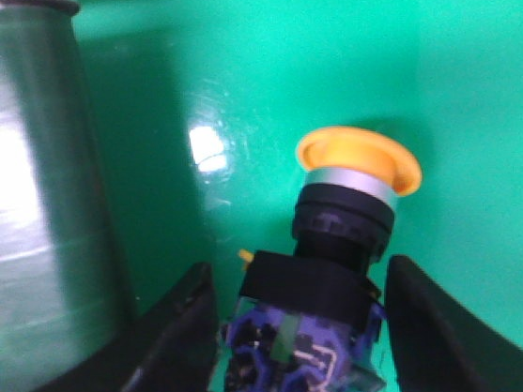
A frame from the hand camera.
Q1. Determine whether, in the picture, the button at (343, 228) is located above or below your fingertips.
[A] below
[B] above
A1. [B] above

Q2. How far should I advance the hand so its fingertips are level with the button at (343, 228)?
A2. 8 mm

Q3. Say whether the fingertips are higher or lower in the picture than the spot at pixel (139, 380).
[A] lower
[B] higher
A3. [B] higher

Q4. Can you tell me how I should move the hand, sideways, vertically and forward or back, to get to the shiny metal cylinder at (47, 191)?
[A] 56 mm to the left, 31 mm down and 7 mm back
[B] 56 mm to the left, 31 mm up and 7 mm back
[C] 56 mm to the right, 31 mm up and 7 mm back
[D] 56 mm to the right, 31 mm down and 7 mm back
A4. [B] 56 mm to the left, 31 mm up and 7 mm back

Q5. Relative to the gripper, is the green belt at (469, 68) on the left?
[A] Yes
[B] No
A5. [B] No

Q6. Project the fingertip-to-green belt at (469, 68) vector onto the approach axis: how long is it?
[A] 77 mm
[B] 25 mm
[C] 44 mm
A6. [A] 77 mm

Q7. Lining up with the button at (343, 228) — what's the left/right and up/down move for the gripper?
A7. 9 mm to the right and 15 mm up

